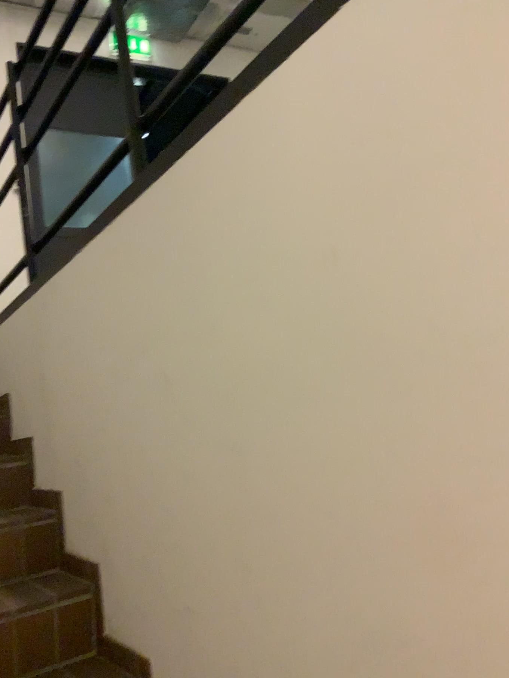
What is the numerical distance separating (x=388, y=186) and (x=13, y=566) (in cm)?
164

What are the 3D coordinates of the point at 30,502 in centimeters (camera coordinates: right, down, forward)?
(-76, 56, 205)

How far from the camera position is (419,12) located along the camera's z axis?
741 mm

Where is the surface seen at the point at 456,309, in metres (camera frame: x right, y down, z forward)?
(0.24, -0.04, 0.71)

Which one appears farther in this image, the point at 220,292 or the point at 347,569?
the point at 220,292

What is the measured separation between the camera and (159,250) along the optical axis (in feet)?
4.44

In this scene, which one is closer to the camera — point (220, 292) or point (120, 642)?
point (220, 292)

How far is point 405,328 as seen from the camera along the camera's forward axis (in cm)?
77

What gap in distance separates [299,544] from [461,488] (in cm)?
34

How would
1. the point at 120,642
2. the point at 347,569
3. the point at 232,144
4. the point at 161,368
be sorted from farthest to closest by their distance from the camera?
the point at 120,642, the point at 161,368, the point at 232,144, the point at 347,569

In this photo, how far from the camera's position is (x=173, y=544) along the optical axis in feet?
4.35

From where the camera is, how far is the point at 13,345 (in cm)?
243

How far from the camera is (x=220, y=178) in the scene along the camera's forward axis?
112 cm

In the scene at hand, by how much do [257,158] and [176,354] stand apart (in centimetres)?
47

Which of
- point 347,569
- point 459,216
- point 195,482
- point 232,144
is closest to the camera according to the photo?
point 459,216

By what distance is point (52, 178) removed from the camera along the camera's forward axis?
444cm

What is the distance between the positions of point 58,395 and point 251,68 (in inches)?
52.4

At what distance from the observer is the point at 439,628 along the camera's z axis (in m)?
0.75

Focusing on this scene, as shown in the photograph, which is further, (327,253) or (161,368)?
(161,368)

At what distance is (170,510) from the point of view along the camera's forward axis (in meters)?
1.33

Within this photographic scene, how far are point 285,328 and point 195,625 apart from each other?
0.70 metres

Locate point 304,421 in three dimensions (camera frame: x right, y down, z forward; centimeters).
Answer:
(8, 13, 94)

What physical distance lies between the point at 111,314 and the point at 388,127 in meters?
1.00
